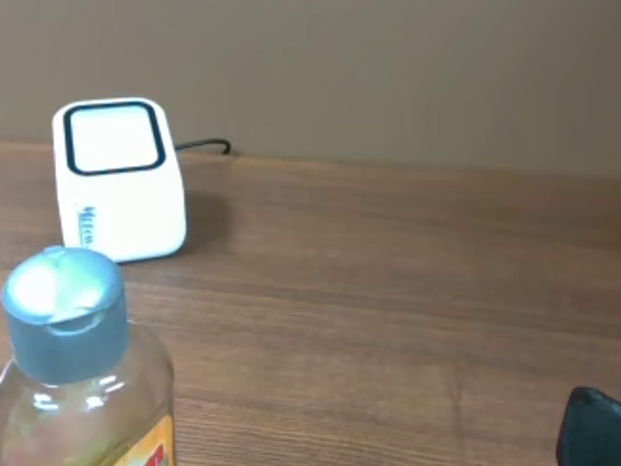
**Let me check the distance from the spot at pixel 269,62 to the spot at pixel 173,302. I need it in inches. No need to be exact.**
Roughly 10 inches.

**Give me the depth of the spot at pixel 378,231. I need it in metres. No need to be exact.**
Roughly 0.51 metres.

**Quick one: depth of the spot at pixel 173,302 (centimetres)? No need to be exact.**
Roughly 42 centimetres.

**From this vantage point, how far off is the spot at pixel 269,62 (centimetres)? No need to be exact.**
Roughly 58 centimetres.

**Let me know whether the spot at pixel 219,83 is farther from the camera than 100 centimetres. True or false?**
False.

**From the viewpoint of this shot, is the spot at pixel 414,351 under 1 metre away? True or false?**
True.

